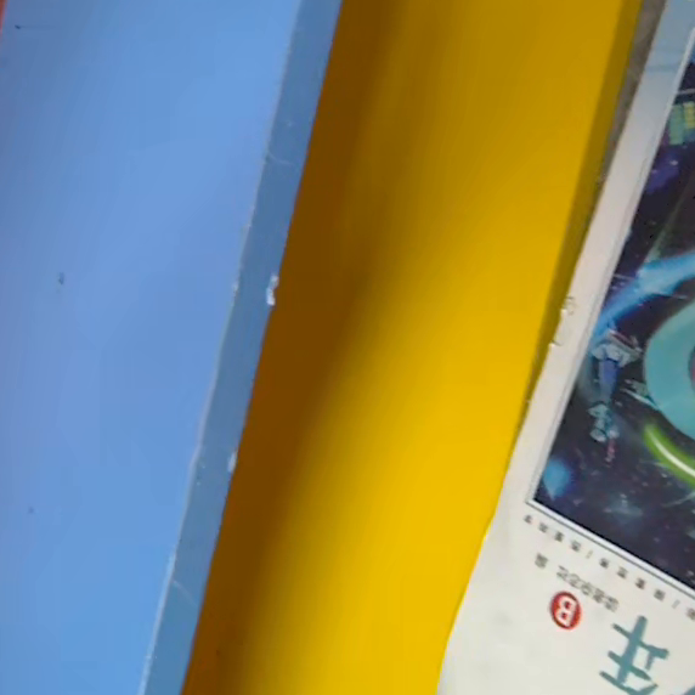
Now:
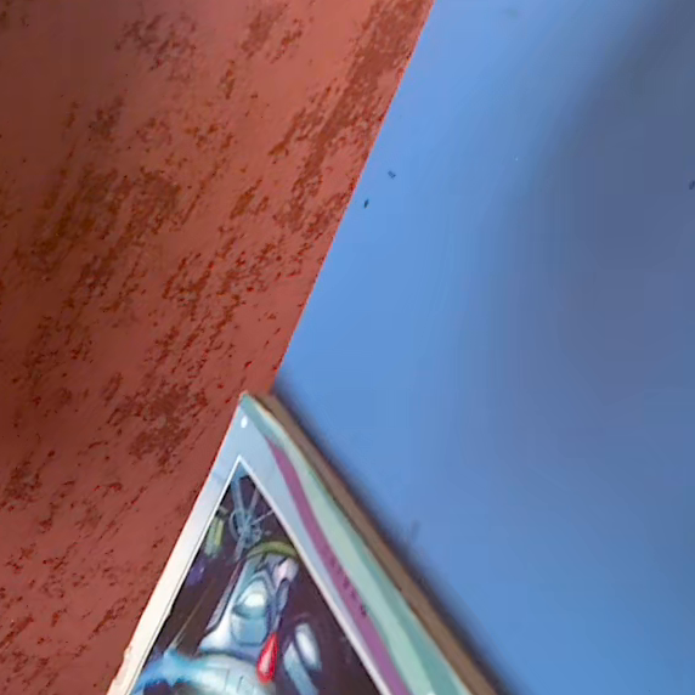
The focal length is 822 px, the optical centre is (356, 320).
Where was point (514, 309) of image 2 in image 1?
[41, 116]
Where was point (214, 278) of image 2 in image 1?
out of view
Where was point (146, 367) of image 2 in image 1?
out of view
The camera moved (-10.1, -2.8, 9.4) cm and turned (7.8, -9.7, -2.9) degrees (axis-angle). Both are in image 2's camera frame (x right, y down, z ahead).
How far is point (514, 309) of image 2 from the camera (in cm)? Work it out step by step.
In image 1: (41, 116)
Lens distortion: small, but non-square pixels can throw off triangulation
Estimated depth ≈ 22.2 cm
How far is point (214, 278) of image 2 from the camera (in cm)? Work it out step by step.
In image 1: out of view, so can't triangulate
Estimated depth ≈ 42.7 cm
